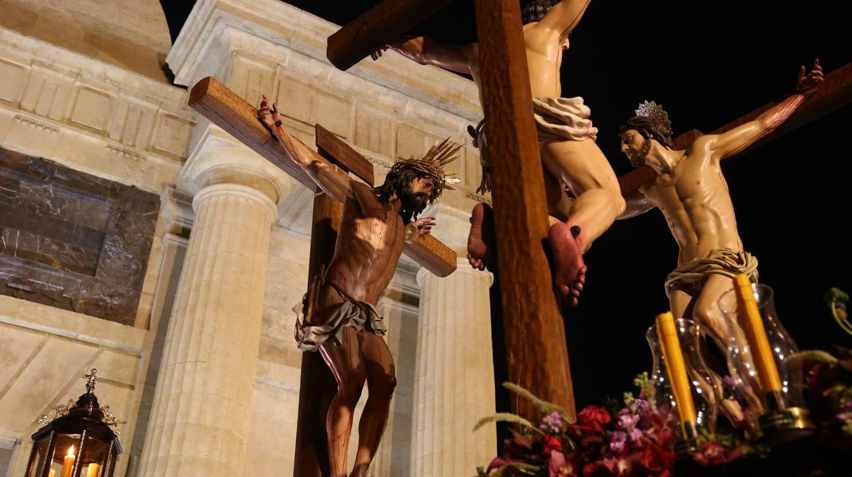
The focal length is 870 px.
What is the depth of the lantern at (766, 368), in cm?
207.4
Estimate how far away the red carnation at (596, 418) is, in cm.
229.9
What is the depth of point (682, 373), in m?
2.24
